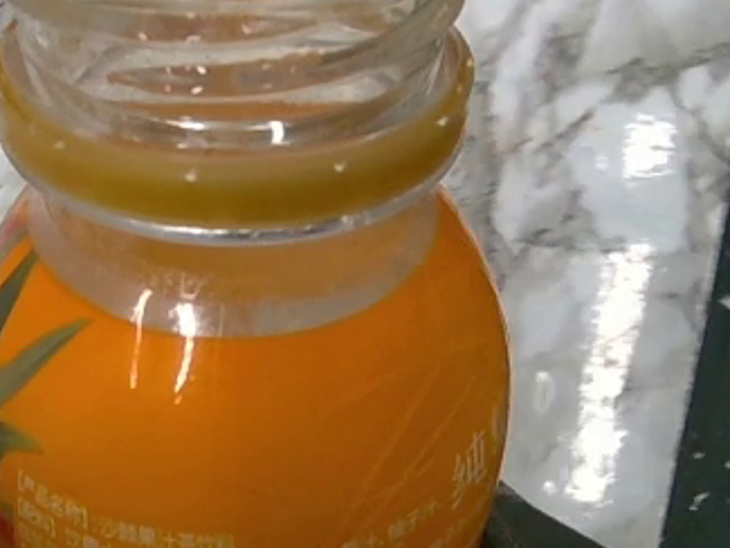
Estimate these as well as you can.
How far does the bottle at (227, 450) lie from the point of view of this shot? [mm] 70
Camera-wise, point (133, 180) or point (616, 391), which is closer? point (133, 180)
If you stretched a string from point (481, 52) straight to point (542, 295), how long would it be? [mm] 89
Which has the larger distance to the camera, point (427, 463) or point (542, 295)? point (542, 295)
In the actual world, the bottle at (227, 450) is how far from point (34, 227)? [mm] 26
